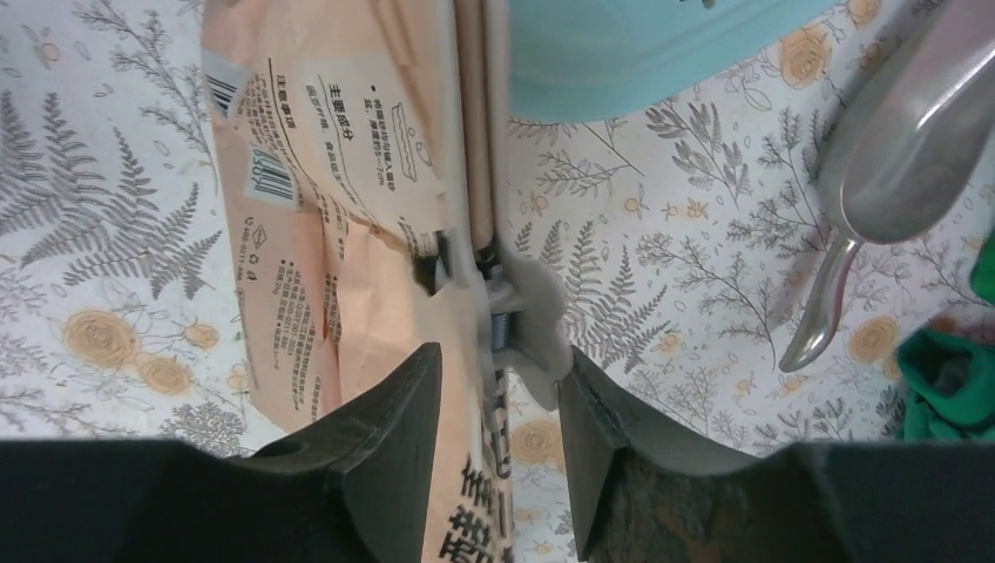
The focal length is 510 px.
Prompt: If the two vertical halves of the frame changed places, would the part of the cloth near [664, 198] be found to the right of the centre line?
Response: no

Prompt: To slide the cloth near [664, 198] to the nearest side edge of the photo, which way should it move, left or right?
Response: right

